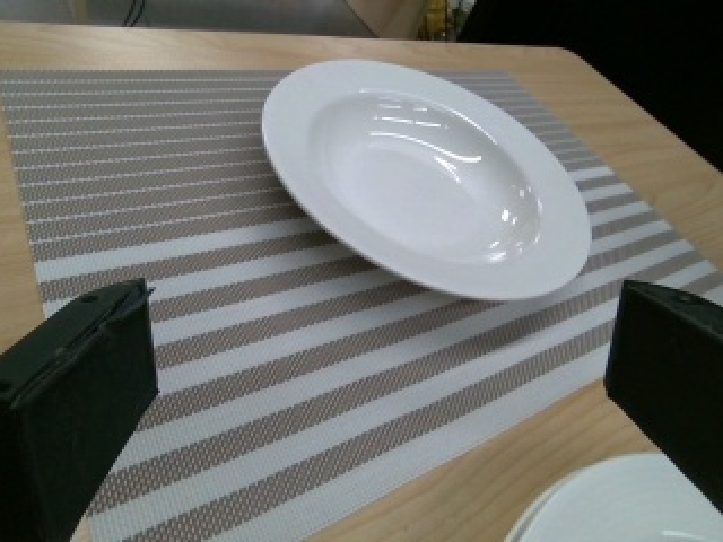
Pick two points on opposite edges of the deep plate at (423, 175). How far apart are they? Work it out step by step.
Real size ≈ 20.5 cm
Opposite edges: (269, 95), (584, 263)
Apparent size = √((584 - 269)² + (263 - 95)²) = 357 px
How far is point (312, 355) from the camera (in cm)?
22.8
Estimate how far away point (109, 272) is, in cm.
22.4
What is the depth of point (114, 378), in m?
0.07
